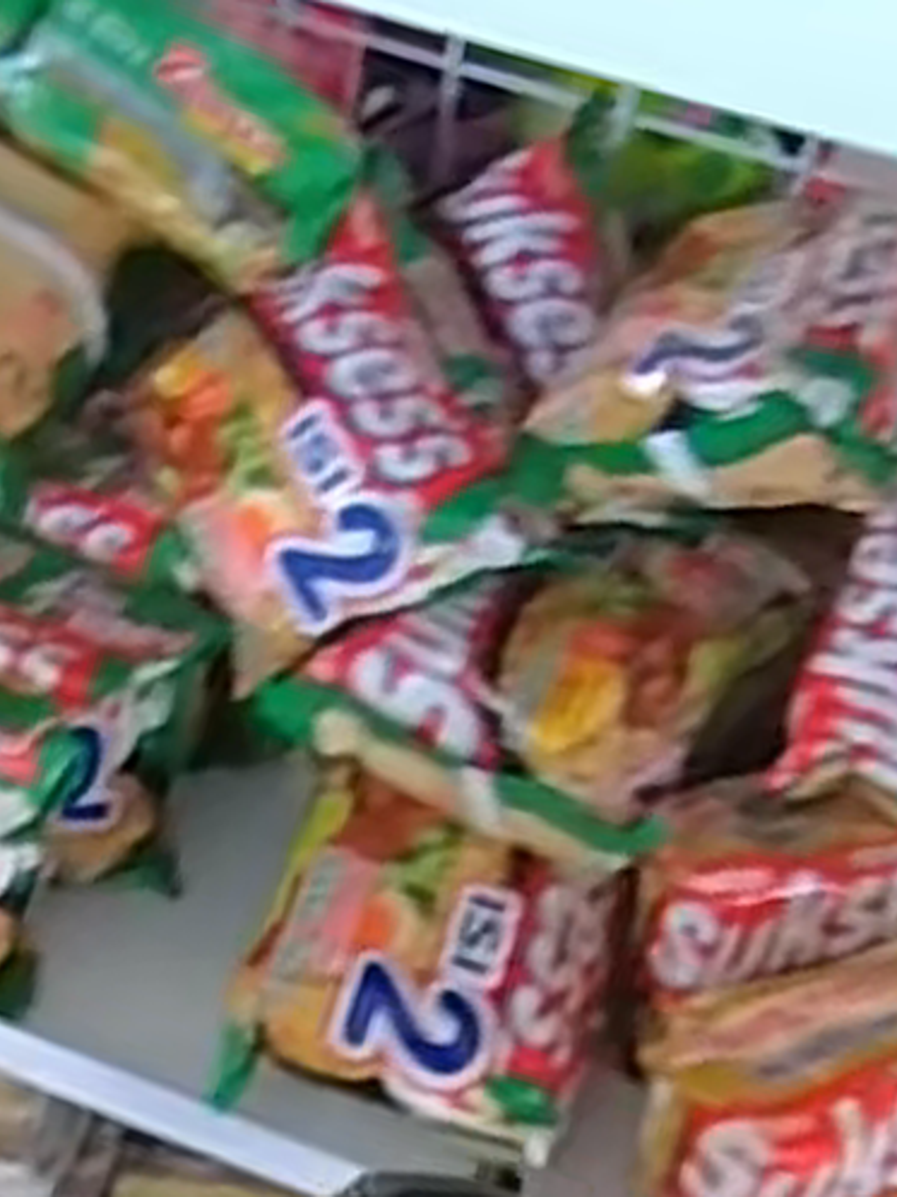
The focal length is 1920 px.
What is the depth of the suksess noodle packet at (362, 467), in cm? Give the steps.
Endpoints: (348, 197), (519, 563)
Actual size ≈ 12.7 cm
Size in the image = √((519 − 348)² + (563 − 197)²) = 404 px
Distance from the camera = focal length × actual size / size in the image = 1920 × 12.7 / 404 = 60.4 cm
